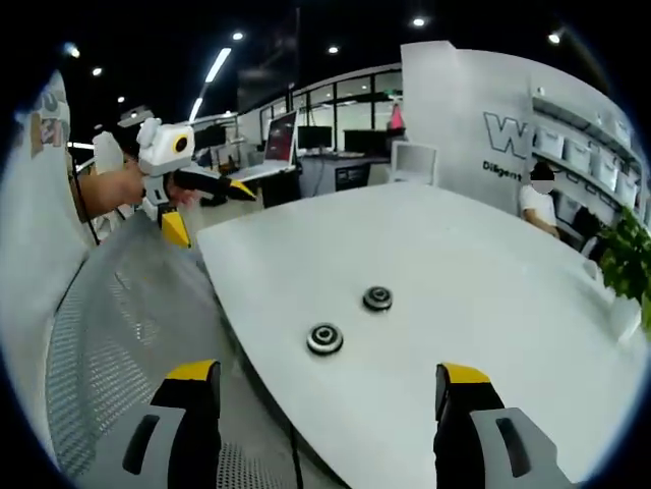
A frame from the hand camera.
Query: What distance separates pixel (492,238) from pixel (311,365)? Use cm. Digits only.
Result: 62.3
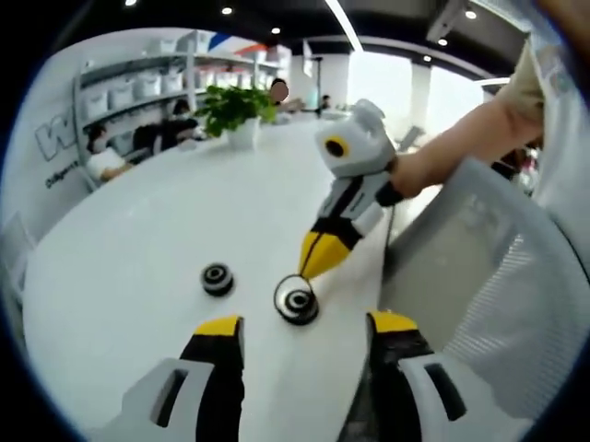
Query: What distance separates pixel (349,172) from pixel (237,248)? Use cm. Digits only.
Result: 19.3
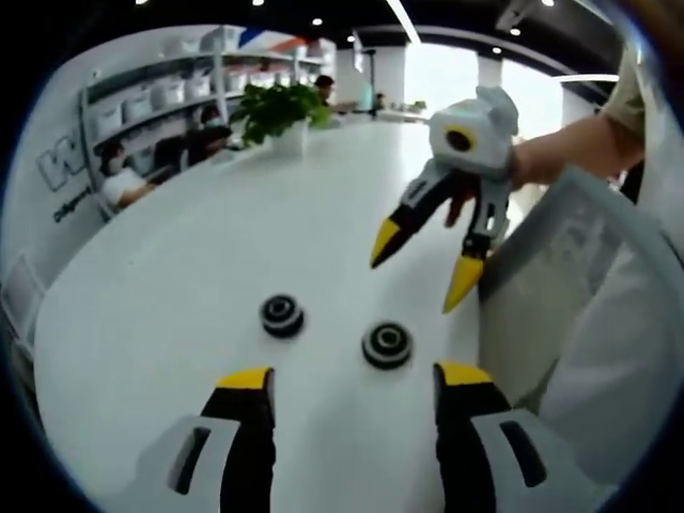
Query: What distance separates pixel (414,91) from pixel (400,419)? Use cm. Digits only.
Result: 552.9
